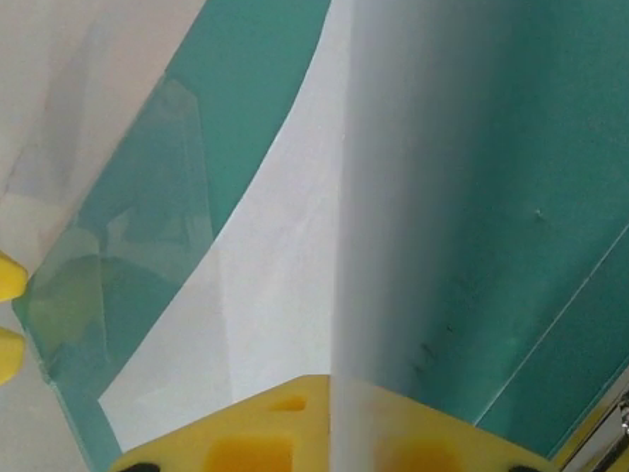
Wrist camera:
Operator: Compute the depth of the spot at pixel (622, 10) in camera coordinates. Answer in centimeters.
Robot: 16.2 cm.
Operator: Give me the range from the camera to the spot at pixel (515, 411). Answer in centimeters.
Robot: 15.9 cm.
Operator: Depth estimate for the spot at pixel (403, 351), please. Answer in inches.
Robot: 7.2 in.
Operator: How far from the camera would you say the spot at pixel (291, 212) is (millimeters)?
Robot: 223 mm.
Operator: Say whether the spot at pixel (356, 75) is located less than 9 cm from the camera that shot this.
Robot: No.
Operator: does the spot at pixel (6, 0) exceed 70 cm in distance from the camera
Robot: No.
